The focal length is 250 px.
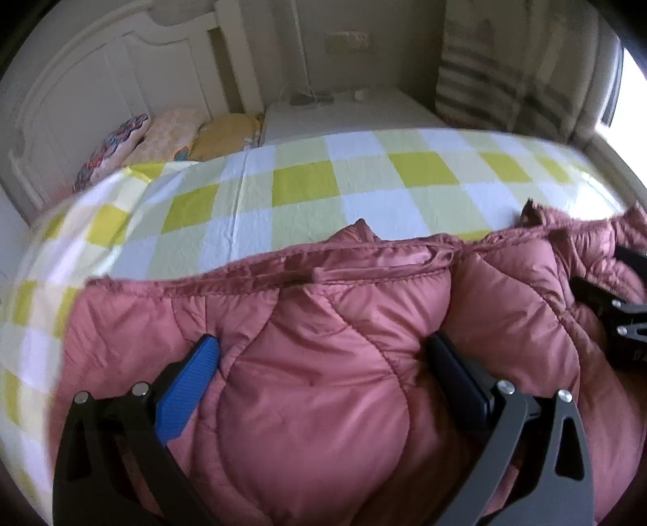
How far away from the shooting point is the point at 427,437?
85mm

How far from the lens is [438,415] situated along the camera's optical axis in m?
0.090

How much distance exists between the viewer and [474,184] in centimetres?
20.3

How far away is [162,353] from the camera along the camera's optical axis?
0.376 feet

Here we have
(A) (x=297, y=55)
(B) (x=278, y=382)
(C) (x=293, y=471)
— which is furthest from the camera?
(A) (x=297, y=55)

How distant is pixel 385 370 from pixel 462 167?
22.1 centimetres

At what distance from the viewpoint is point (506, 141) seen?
0.825ft

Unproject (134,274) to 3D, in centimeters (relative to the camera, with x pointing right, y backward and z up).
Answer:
(-17.7, -18.5, -0.6)

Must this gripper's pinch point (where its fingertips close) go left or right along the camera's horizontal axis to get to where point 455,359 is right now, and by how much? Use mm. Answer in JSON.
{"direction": "right", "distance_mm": 57}

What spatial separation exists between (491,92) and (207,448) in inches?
35.13

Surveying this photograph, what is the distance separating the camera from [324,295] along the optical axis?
0.386 feet

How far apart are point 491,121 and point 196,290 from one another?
0.845 m

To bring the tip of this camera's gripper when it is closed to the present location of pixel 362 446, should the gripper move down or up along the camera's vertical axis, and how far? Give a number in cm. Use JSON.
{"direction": "down", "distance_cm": 4.2}

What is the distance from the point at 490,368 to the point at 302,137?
627mm

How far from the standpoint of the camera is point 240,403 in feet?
0.327

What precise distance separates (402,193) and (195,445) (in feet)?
0.752

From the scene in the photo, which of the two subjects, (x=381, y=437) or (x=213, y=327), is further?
(x=213, y=327)

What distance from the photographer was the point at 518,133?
44.7cm

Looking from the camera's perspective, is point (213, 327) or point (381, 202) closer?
point (213, 327)

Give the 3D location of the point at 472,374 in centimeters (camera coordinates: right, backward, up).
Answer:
(5.9, -8.1, -4.3)

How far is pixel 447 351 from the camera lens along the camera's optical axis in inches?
3.87

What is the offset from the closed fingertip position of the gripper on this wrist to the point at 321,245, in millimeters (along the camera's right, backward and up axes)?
(-1, -7, 47)

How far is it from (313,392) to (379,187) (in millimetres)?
173

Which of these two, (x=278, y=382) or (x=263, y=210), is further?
(x=263, y=210)

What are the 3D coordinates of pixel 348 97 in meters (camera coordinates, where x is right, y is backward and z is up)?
(0.083, -0.716, 0.583)

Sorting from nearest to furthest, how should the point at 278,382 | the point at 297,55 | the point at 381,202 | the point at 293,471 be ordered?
the point at 293,471
the point at 278,382
the point at 381,202
the point at 297,55

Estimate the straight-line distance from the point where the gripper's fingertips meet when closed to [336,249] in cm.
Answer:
4.5
